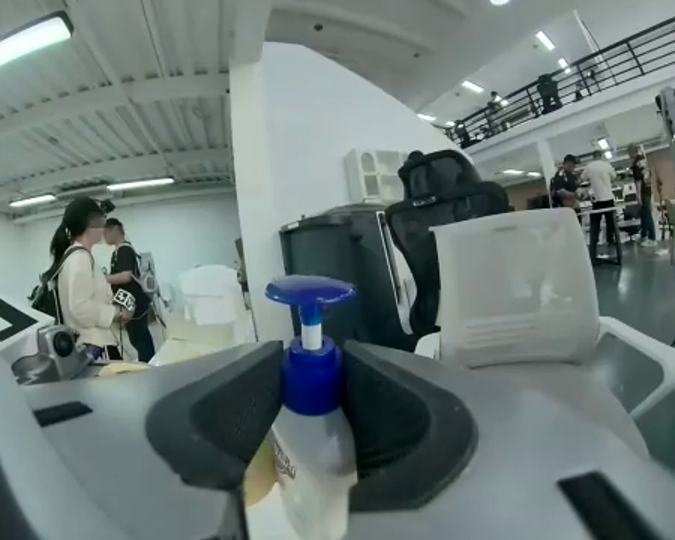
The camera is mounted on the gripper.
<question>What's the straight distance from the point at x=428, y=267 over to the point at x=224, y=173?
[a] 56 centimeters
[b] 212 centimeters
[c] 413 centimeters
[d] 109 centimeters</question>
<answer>c</answer>
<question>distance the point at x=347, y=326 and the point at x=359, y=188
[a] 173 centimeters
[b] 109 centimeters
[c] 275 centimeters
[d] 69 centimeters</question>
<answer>a</answer>
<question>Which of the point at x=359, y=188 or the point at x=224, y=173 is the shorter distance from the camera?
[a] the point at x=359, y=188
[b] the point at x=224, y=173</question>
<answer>a</answer>
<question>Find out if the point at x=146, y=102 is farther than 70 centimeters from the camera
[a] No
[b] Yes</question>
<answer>b</answer>
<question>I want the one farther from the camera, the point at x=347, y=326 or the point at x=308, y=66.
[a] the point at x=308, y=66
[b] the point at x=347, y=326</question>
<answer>a</answer>
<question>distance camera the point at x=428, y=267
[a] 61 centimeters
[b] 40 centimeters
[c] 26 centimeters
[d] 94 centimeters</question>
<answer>d</answer>
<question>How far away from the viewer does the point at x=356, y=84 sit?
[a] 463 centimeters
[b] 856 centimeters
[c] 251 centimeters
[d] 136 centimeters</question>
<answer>c</answer>
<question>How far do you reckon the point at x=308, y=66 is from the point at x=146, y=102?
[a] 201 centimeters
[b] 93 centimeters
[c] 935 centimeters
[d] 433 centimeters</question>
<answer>a</answer>
